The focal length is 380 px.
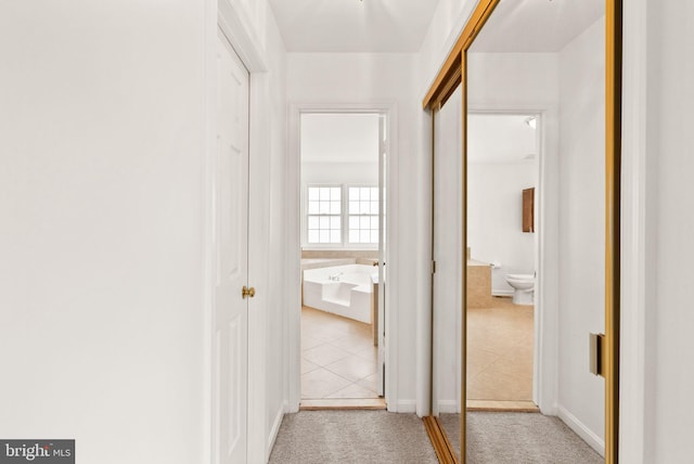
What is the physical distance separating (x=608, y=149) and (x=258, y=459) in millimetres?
2121

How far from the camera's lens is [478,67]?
1571 mm

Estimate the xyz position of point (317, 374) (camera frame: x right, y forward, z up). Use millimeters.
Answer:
(-267, 3365, -1275)

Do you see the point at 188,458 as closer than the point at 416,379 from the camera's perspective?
Yes

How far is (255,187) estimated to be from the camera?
80.8 inches

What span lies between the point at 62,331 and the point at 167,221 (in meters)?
0.38

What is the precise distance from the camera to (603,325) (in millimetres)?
798

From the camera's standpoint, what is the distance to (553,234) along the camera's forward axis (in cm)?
101

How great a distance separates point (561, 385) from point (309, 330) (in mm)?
4074

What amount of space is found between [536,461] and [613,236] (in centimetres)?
74

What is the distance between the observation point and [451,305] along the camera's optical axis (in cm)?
205

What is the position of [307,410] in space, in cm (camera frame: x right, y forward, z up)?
(-28, 271, -128)

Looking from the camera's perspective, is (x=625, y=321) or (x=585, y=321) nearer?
(x=625, y=321)

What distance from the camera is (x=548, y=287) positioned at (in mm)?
1033

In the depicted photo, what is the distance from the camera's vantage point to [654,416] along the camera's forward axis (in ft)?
2.15

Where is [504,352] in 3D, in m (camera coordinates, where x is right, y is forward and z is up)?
(0.56, 1.34, -0.43)

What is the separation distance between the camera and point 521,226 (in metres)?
1.23

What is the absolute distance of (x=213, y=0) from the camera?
1182 millimetres

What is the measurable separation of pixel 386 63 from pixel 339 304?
3.65 metres

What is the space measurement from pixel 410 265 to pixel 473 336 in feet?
3.65

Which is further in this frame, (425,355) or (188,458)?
(425,355)

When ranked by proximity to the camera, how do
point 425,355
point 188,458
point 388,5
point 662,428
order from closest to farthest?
point 662,428 < point 188,458 < point 388,5 < point 425,355

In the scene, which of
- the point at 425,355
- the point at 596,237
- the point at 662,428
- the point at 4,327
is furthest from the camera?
the point at 425,355
